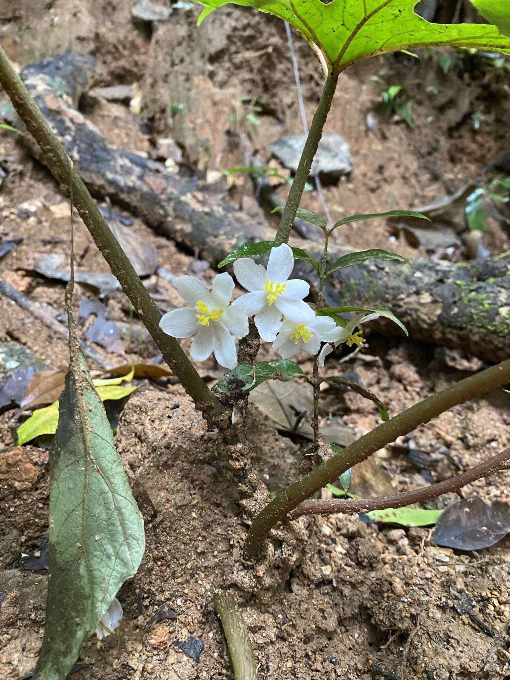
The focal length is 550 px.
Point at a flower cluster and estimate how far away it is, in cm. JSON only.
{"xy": [260, 304], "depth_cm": 18.2}
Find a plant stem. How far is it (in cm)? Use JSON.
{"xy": [306, 158], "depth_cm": 21.1}
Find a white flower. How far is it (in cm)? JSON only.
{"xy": [207, 319], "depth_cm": 18.6}
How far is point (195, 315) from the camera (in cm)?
18.8
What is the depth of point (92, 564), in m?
0.171
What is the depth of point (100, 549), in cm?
17.3
